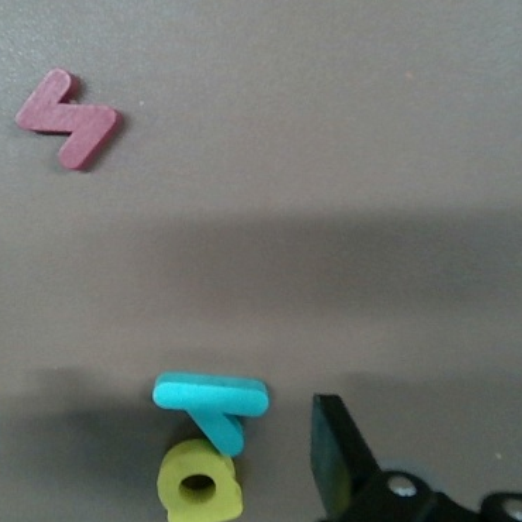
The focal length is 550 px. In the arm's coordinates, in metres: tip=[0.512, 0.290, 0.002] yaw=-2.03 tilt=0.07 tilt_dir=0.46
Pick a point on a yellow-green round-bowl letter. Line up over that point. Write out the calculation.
Yellow-green round-bowl letter: at (201, 486)
Where the gripper would land: (159, 401)
Error right in the image ~ 0.012 m
Error up in the image ~ -0.032 m
Image right, in the arm's axes = (cos(yaw), sin(yaw)) = (cos(-2.03), sin(-2.03)) = (-0.443, -0.896)
Image up, in the arm's axes = (-sin(yaw), cos(yaw)) = (0.896, -0.443)
Move = error right * image right + error up * image up = 0.012 * (-0.443, -0.896) + (-0.032) * (0.896, -0.443) = (-0.034, 0.003) m
Target = tip + move = (0.512, 0.290) + (-0.034, 0.003) = (0.478, 0.293) m
Distance to move = sqrt((-0.034)**2 + 0.003**2) = 0.034 m
Lined up already (within 0.02 m)? 0.034 >= 0.02, so no
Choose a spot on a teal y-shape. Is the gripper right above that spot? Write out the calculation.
Teal y-shape: at (212, 398)
Where the gripper would land: (159, 401)
Error right in the image ~ 0.017 m
Error up in the image ~ 0.000 m
Image right, in the arm's axes = (cos(yaw), sin(yaw)) = (cos(-2.03), sin(-2.03)) = (-0.443, -0.896)
Image up, in the arm's axes = (-sin(yaw), cos(yaw)) = (0.896, -0.443)
Move = error right * image right + error up * image up = 0.017 * (-0.443, -0.896) + 0.000 * (0.896, -0.443) = (-0.008, -0.015) m
Target = tip + move = (0.512, 0.290) + (-0.008, -0.015) = (0.504, 0.275) m
Distance to move = sqrt((-0.008)**2 + (-0.015)**2) = 0.017 m
Lined up (within 0.02 m)? 0.017 < 0.02, so yes
